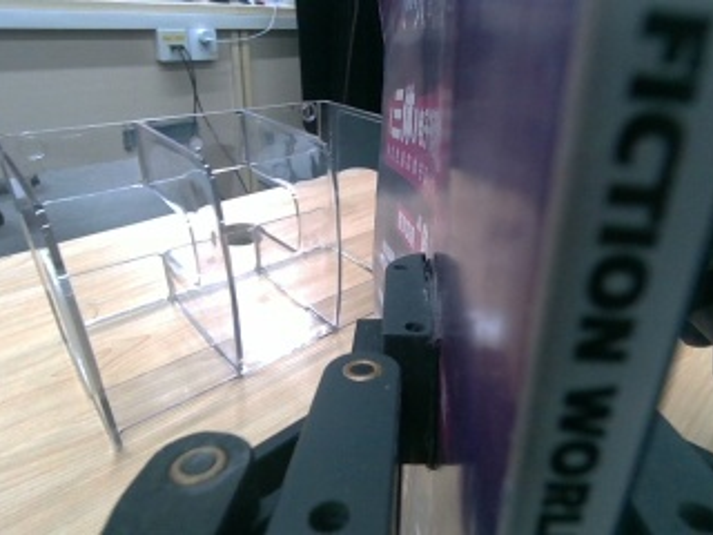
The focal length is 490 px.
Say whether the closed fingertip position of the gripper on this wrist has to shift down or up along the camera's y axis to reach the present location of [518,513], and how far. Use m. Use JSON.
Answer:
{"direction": "down", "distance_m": 0.018}

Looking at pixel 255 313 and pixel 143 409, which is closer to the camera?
pixel 143 409

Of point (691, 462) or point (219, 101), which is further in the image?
point (219, 101)

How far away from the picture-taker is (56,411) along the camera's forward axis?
0.304 metres

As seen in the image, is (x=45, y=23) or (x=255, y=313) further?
(x=45, y=23)

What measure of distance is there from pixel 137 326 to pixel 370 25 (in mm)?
1311

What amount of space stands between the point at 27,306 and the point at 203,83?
131.5 cm

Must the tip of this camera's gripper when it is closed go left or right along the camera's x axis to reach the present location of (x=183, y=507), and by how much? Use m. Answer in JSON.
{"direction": "left", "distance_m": 0.038}

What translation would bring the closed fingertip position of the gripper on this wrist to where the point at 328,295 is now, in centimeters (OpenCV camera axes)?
(-4.2, 1.6, 30.2)

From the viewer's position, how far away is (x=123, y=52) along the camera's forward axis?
137.2 centimetres

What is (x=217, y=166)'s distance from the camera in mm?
390

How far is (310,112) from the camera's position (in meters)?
0.426

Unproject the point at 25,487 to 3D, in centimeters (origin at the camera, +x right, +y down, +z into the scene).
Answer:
(-16.9, 11.2, 26.1)

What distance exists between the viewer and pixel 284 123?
16.08 inches

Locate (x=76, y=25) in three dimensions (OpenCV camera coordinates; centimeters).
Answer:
(-70.3, -61.1, 127.5)

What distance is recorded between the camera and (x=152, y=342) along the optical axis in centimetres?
35.9

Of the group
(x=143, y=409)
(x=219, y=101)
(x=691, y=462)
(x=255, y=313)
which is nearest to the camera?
(x=691, y=462)

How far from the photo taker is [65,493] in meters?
0.257

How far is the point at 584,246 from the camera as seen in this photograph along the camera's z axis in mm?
36

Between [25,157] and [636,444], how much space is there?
1.186 feet

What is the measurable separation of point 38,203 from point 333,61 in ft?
4.589

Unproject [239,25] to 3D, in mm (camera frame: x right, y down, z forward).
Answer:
(-362, -755, 1538)

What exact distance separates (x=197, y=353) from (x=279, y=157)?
164 mm

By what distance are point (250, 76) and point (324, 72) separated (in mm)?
285

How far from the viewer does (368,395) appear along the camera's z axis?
0.070 m

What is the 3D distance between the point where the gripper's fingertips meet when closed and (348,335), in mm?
262

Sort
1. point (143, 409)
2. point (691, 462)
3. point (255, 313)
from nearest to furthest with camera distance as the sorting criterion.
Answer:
1. point (691, 462)
2. point (143, 409)
3. point (255, 313)
